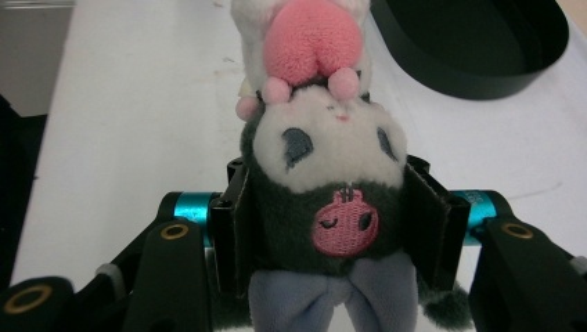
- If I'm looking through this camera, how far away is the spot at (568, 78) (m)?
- 0.276 m
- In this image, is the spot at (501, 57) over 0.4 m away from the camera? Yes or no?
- no
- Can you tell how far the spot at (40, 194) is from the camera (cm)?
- 21.9 cm
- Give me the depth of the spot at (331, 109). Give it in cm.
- 7.0 cm
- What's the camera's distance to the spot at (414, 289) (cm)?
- 7.0 cm
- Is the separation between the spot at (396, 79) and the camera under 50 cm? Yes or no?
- yes
